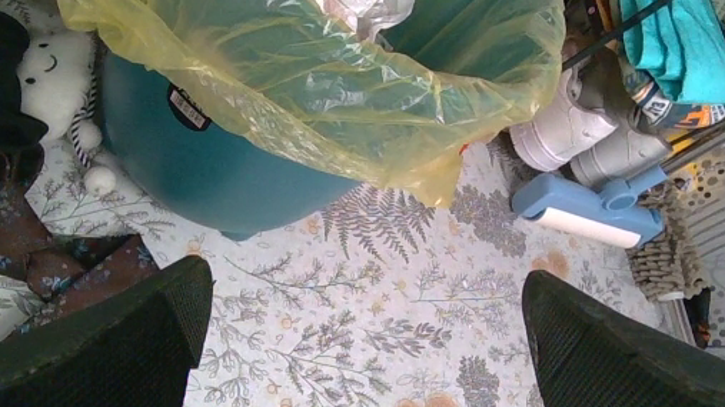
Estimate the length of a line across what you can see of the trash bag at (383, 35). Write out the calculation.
Physical size: about 24.8 cm
Endpoints: (99, 35), (564, 35)
Size in pixels = 564 - 99 = 465 px
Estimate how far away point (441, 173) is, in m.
0.33
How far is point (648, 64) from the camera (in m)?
0.54
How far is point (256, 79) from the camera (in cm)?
23.5
